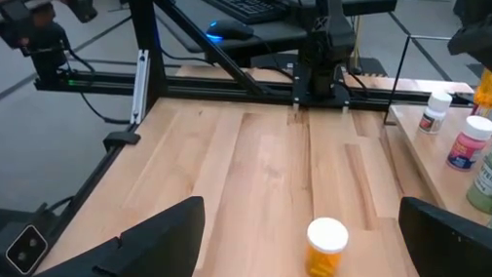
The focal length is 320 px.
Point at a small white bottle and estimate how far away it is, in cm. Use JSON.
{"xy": [439, 101], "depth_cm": 53.1}
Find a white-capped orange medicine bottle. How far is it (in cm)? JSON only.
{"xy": [327, 231], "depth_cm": 35.4}
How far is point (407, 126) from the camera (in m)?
0.577
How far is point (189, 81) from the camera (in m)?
0.740
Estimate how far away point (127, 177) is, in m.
0.506
